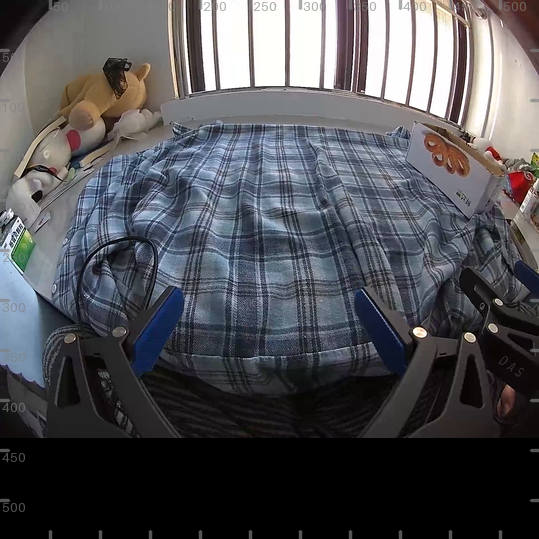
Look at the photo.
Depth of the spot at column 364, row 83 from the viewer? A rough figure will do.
55cm

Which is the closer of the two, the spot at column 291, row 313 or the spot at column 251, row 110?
the spot at column 291, row 313

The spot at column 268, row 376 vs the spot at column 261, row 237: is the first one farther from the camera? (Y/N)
N

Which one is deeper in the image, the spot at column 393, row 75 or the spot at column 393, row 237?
the spot at column 393, row 75

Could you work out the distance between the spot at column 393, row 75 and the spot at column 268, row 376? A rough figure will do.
89cm

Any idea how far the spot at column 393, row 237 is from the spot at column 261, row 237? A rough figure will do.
15cm

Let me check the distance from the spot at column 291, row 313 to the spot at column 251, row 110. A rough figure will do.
65cm

